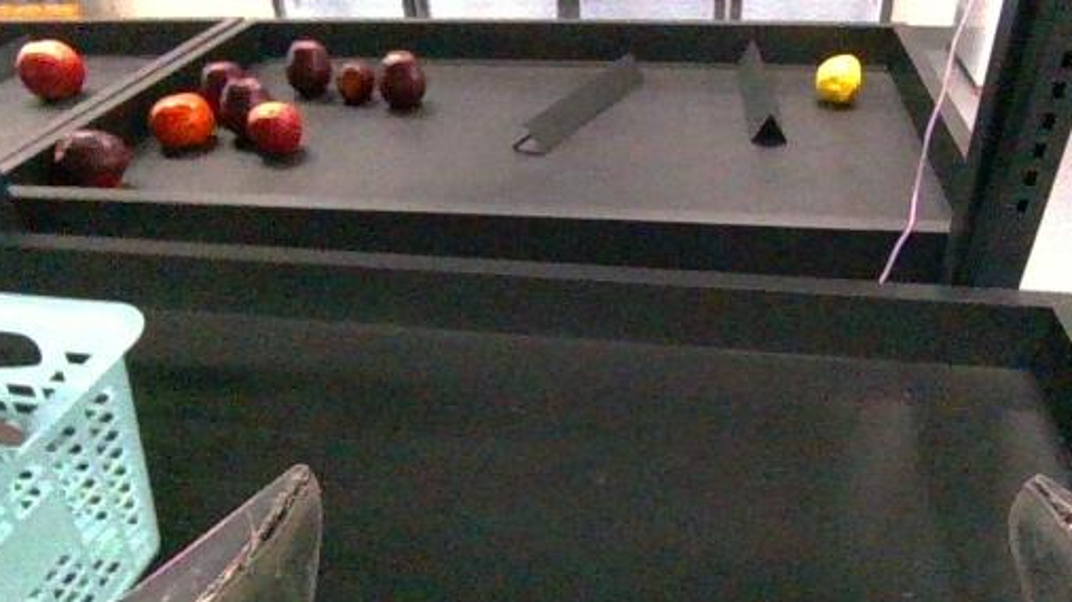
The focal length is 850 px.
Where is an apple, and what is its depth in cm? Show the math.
Pixel: (49, 66)
Edge pixels: (50, 41), (50, 100)
Size in pixels = 100 - 41 = 59 px
Physical size ≈ 9.9 cm
Distance = focal length * physical size / size in pixels = 850 * 9.9 / 59 = 142.6 cm
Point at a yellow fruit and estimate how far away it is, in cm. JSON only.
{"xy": [838, 72], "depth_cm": 130.1}
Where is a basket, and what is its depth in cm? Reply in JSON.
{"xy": [39, 531], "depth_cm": 46.5}
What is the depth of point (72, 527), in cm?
49.5
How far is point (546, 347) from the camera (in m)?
0.815
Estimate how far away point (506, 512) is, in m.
0.638
